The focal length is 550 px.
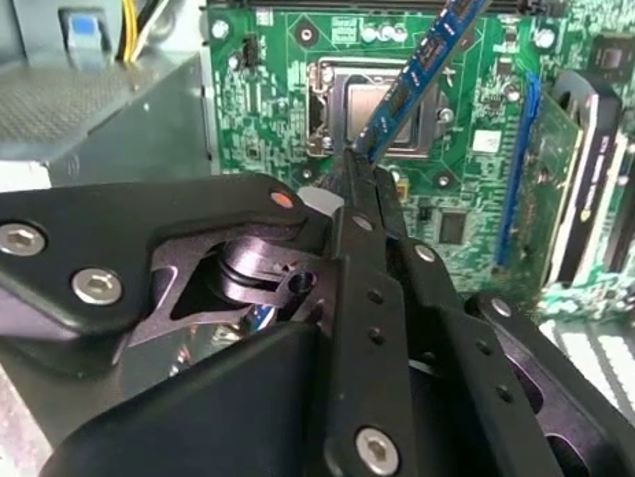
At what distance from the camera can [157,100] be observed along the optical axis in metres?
0.23

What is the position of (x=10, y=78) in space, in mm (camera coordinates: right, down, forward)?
(-139, -72, 242)

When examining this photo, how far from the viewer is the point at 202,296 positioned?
11.1cm

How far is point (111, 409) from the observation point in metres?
0.07

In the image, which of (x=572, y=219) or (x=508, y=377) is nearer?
(x=508, y=377)

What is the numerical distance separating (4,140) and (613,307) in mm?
327

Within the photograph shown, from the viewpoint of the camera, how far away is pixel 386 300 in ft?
0.32

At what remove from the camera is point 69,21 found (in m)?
0.28

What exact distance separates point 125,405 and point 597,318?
332 millimetres

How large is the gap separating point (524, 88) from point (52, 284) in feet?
0.83

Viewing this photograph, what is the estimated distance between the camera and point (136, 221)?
8.9 cm

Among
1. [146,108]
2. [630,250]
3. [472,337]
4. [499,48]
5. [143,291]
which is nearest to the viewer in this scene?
[143,291]

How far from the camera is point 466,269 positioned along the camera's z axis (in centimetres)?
32.4

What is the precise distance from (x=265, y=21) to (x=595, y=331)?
260 mm

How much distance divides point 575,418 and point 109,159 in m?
0.17

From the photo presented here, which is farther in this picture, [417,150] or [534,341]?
[417,150]

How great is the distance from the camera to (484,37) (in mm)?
256

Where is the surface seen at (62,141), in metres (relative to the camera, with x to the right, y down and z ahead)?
(-0.082, -0.031, 0.173)

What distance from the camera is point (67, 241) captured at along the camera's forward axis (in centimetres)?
7.8

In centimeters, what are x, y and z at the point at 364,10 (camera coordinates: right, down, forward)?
(2.2, -10.9, 25.5)

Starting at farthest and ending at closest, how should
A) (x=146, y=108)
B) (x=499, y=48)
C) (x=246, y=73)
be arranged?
(x=246, y=73), (x=499, y=48), (x=146, y=108)

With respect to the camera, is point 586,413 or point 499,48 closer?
point 586,413

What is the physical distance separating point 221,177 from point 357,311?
4.3cm
